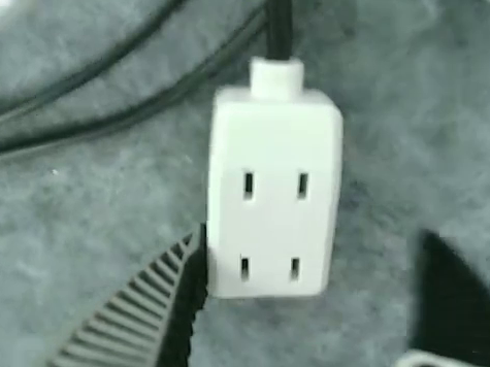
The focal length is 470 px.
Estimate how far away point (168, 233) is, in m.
0.121
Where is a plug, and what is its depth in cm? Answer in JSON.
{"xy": [276, 131], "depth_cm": 9.3}
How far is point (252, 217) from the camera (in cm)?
10.0
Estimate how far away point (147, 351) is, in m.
0.080
